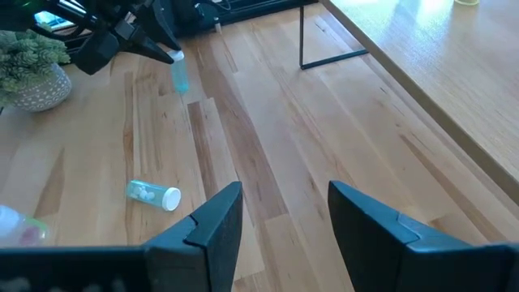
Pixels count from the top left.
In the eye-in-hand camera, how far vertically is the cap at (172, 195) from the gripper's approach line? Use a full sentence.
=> The vertical component of the cap at (172, 195)'s offset from the gripper axis, in the wrist image, is 4.1 in down.
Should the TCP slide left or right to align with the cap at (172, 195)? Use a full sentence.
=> Aligning the TCP with the cap at (172, 195) requires a shift to the left.
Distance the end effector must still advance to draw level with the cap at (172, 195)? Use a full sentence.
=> Along the gripper's pointing direction, the cap at (172, 195) lies ahead of the fingertips by 6.7 in.
